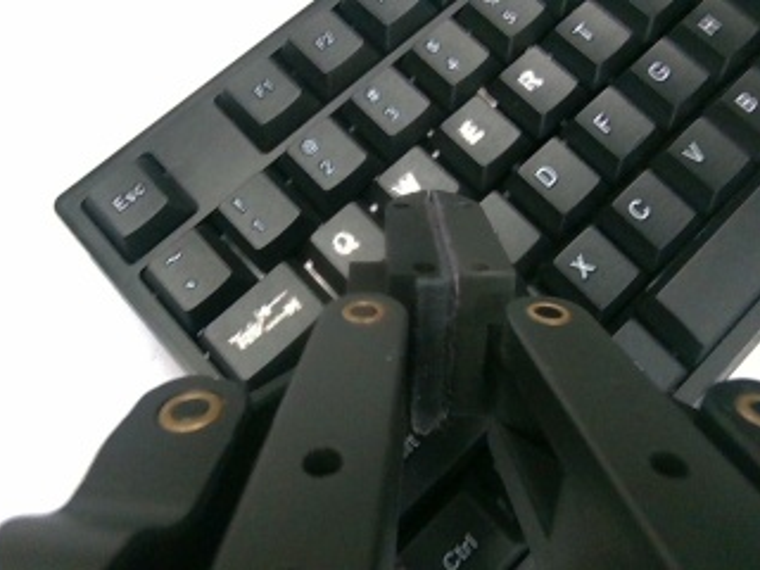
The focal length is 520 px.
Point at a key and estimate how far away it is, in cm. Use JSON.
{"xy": [252, 338], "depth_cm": 10.2}
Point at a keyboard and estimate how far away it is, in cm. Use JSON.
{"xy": [663, 134], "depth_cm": 11.6}
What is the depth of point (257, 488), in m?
0.05
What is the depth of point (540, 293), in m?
0.11
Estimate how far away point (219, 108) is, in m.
0.12
